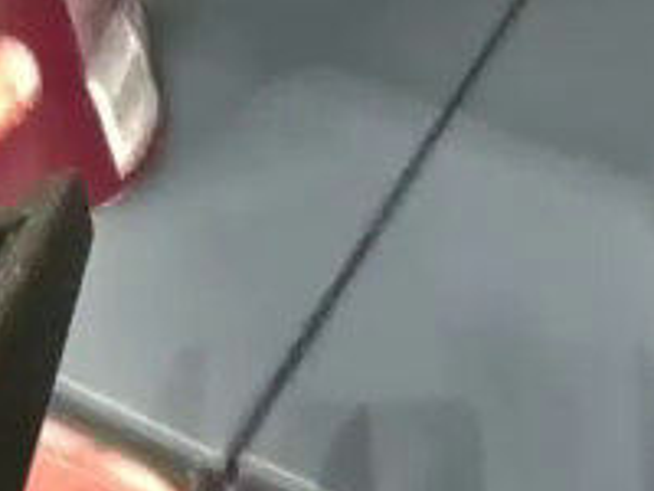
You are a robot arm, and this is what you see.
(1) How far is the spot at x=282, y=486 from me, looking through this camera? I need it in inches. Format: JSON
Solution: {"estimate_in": 9.6}
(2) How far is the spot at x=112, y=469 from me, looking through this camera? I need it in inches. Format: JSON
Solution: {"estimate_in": 9.8}
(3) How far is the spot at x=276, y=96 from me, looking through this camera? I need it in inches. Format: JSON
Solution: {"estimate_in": 12.6}
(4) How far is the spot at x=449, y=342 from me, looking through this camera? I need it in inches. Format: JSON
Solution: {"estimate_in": 10.5}
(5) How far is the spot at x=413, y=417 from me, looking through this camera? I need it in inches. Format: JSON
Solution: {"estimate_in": 10.1}
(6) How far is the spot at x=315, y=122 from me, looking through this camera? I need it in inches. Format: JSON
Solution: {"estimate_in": 12.3}
